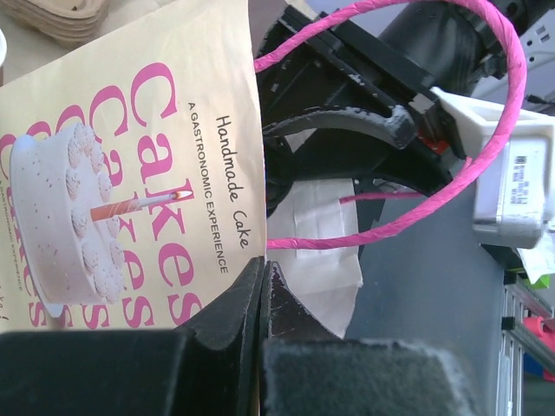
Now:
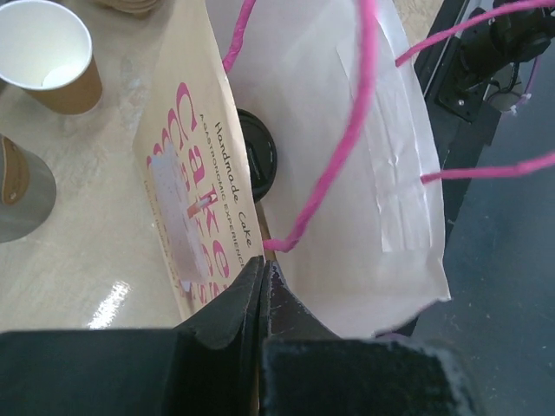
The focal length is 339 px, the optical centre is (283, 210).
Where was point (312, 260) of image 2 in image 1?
hidden
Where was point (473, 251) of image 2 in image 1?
[365, 314]
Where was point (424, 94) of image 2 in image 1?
hidden
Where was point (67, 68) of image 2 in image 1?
out of view
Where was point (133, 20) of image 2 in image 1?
[56, 47]
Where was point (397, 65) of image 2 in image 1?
hidden
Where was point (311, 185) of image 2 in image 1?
hidden
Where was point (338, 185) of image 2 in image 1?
hidden
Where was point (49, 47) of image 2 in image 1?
out of view
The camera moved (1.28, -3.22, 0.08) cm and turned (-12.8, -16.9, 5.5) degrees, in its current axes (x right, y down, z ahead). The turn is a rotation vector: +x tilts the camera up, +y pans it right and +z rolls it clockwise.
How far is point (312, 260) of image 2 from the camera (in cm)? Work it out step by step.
In image 1: hidden, so can't triangulate
Estimated depth ~ 31.2 cm
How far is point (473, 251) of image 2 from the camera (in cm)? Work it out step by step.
In image 1: (365, 314)
Lens distortion: small
With the camera's turn undone = (365, 314) rotated by (12.8, 16.9, -5.5) degrees = (484, 229)
Shift in y = 229 - 251 = -22 px
Pixels from centre = 229 - 210 = 19 px
Depth = (focal length * move down - pixels from centre * move ahead) / shift = (339 * (-3.22) - 19 * 0.08) / (-22) = (-1091.58 - 1.52) / (-22) = -1093.1 / (-22) = 49.7 cm
